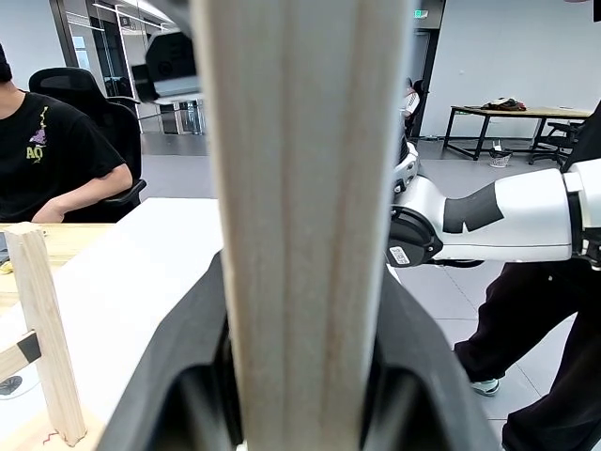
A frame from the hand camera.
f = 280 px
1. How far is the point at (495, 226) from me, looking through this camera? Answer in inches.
9.9
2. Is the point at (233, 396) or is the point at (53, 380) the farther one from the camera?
point at (53, 380)
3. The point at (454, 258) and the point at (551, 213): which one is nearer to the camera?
point at (551, 213)
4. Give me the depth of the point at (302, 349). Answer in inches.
2.2
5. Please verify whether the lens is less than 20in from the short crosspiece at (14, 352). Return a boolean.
true
